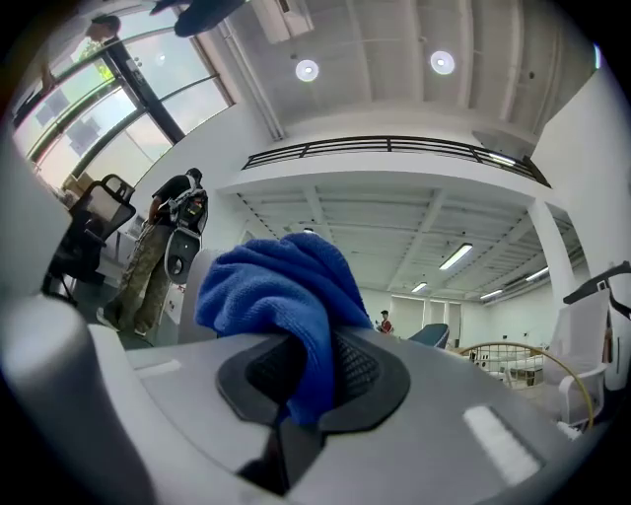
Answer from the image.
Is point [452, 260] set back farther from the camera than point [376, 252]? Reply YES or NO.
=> NO
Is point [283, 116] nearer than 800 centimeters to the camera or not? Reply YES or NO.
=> YES
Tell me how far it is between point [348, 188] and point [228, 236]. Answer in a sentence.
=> The estimated distance from point [228, 236] to point [348, 188] is 276 centimeters.
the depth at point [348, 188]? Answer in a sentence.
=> Point [348, 188] has a depth from the camera of 226 centimeters.
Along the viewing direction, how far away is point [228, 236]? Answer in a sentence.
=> The estimated depth of point [228, 236] from the camera is 310 centimeters.
